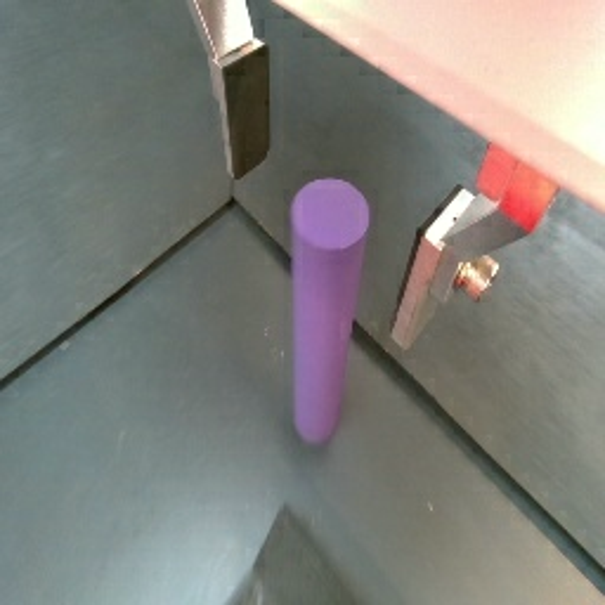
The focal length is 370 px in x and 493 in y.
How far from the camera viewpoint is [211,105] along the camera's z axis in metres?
0.36

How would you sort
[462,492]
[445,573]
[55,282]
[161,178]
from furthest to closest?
[161,178] > [55,282] > [462,492] > [445,573]

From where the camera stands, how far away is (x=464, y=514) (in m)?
0.24

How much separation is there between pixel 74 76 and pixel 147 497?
0.25 meters

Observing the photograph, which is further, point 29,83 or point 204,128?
point 204,128

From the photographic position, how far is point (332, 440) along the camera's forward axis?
0.27 metres

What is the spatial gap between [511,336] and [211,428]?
213 millimetres

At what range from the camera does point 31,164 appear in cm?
28.4

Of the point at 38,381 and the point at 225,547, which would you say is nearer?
the point at 225,547

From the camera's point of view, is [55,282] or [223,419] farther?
[55,282]

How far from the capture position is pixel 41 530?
0.24 metres

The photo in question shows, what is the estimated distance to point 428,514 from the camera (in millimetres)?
243

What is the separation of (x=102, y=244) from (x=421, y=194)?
261 mm

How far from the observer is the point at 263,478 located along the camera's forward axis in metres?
0.25

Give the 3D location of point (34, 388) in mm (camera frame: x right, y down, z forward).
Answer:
(-203, 49, 285)

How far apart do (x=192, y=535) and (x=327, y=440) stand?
0.331 ft

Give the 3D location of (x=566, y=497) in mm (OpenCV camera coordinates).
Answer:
(168, 89, 227)

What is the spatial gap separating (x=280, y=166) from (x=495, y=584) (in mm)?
288

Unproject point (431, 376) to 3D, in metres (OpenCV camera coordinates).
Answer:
(0.099, 0.039, 0.268)

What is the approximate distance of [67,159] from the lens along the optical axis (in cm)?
29.6

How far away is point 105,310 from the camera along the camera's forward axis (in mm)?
318

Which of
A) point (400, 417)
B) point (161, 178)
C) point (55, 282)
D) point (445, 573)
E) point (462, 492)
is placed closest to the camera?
point (445, 573)
